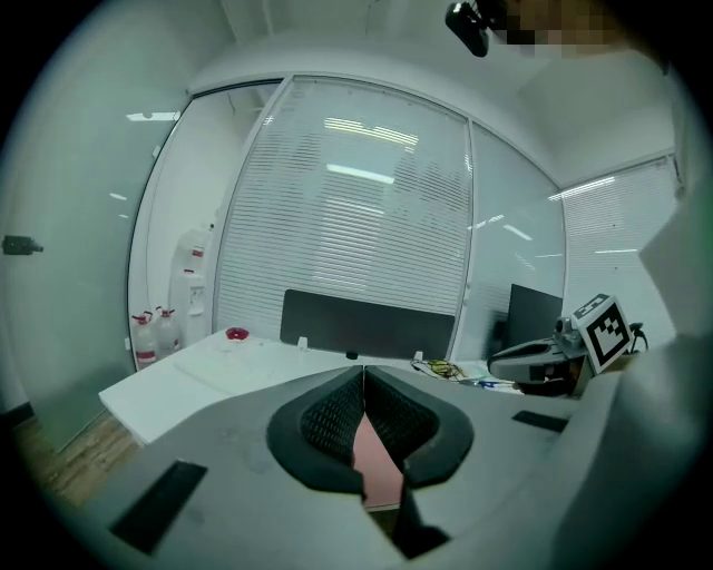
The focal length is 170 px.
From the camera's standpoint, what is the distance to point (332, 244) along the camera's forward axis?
0.698 m

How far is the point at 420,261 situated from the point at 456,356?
543 millimetres

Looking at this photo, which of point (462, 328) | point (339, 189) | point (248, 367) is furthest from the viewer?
point (462, 328)

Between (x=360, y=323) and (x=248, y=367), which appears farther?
(x=360, y=323)

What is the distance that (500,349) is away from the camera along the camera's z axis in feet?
2.182

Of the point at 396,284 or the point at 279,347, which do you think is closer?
the point at 279,347

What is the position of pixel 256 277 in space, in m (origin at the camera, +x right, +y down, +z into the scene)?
(-0.439, -0.031, 0.663)

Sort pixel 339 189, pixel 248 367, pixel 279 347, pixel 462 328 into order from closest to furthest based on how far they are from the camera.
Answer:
pixel 248 367
pixel 279 347
pixel 339 189
pixel 462 328

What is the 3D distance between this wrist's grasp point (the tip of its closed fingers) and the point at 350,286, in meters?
0.607

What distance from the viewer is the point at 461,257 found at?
775 mm

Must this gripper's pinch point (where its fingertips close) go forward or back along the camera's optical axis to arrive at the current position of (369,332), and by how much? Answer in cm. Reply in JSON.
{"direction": "forward", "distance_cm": 58.2}

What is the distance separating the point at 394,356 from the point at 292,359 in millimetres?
434

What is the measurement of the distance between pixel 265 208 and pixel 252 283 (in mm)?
335

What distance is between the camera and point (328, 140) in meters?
0.669

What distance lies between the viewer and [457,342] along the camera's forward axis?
0.768 meters

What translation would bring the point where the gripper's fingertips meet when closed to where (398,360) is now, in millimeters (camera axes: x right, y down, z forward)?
(171, 288, 604)

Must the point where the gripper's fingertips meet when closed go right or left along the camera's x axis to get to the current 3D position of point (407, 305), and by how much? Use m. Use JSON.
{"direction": "right", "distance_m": 0.214}

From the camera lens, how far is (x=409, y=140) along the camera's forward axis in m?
0.717

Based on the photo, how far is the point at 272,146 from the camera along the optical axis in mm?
635

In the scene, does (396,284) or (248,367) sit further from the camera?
(396,284)

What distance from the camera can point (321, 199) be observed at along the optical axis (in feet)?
2.239

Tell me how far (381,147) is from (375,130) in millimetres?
119

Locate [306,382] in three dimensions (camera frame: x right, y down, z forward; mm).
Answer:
(-28, 54, 83)

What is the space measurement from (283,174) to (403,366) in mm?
1014

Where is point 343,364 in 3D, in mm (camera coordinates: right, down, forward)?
(-57, 308, 611)

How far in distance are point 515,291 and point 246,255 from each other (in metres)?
1.273

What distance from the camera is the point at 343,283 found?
71.0cm
